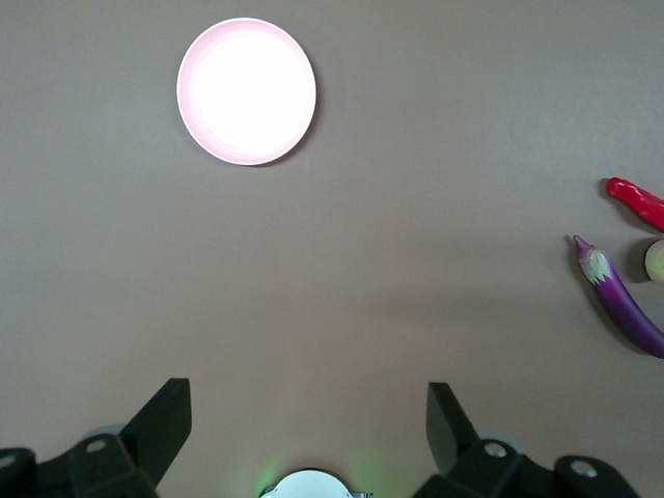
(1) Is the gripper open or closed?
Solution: It's open.
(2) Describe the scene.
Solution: A robot gripper's two black fingers reach in from the bottom edge over a plain grey-brown surface. A round pink-rimmed dish with a bright white center sits toward the upper left. At the right edge are a red chili, a purple eggplant and a pale rounded object that is partly cut off.
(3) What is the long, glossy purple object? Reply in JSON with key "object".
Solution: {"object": "eggplant"}
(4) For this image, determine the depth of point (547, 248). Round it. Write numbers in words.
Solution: sixty-two centimetres
